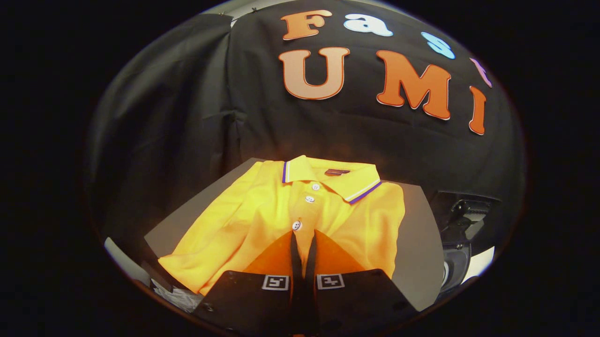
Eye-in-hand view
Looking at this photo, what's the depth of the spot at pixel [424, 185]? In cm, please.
61.4 cm
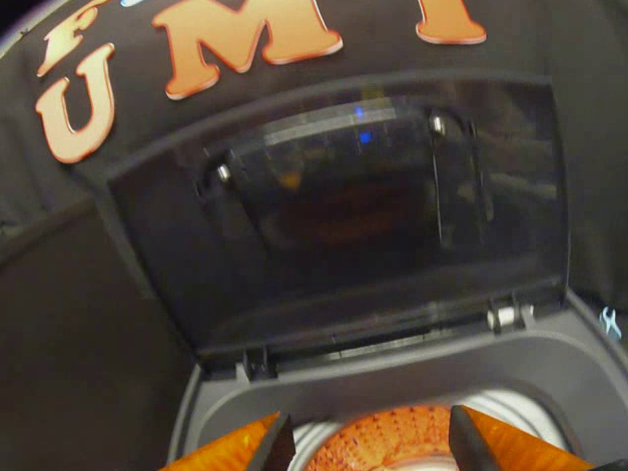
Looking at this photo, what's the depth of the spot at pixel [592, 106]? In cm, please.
54.0 cm
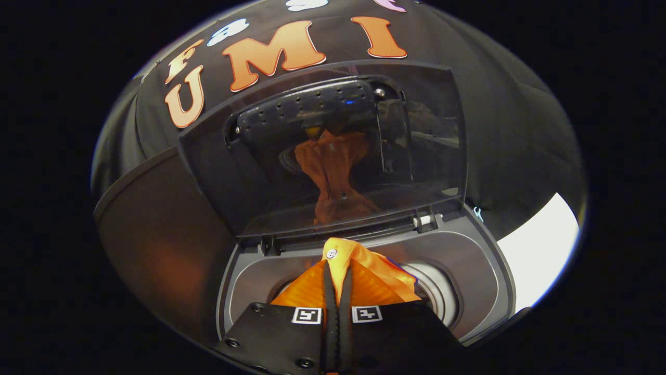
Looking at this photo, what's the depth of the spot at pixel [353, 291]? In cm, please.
8.9 cm
